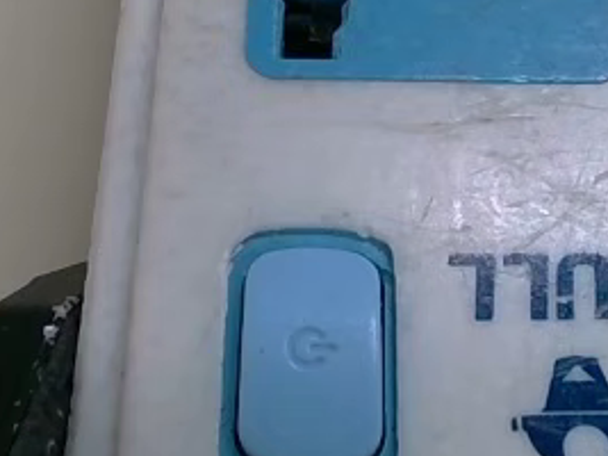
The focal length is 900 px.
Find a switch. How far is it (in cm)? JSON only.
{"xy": [313, 384], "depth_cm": 6.9}
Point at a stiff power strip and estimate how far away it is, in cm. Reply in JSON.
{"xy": [436, 365], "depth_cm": 7.0}
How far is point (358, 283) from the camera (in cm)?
7.2
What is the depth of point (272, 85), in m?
0.079
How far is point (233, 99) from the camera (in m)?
0.079
